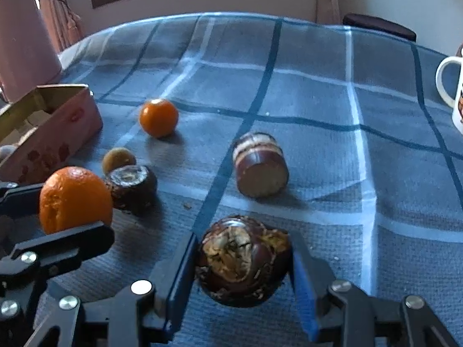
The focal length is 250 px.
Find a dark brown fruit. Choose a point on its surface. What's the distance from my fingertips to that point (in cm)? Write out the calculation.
Where the fingertips would meet: at (242, 243), depth ≈ 12.9 cm
Dark brown fruit: at (242, 265), depth ≈ 9.4 cm
Ahead = object depth − fingertip depth = 9.4 − 12.9 = -3.5 cm
Right of the fingertips ≈ 0.0 cm
Down from the fingertips ≈ -0.1 cm
Distance = √(ahead² + right² + down²) = √((-3.5)² + 0.0² + (-0.1)²) = 3.5 cm
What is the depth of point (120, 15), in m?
0.954
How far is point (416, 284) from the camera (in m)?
0.113
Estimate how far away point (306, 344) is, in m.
0.101
